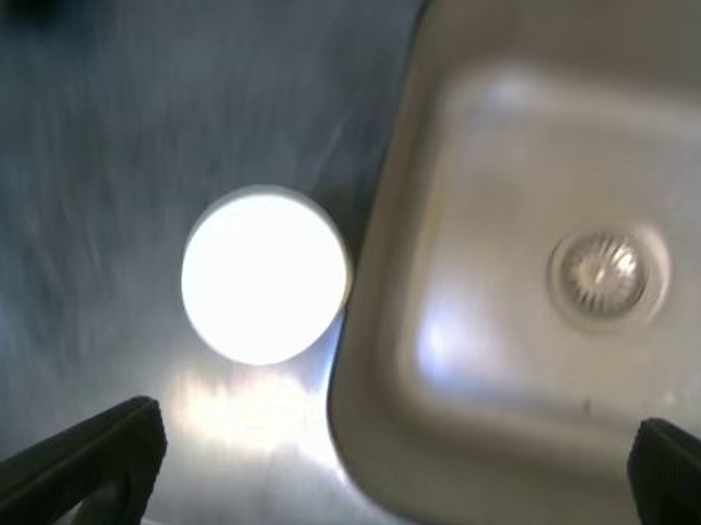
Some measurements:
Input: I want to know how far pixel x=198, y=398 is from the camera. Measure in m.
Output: 0.310 meters
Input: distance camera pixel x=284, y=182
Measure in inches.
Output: 12.0 inches
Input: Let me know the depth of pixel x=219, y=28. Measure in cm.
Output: 31.4 centimeters
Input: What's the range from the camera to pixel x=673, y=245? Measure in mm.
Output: 283 millimeters
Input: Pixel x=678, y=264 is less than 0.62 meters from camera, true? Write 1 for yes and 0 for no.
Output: 1
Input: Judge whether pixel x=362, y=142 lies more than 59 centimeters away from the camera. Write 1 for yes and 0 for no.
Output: 0
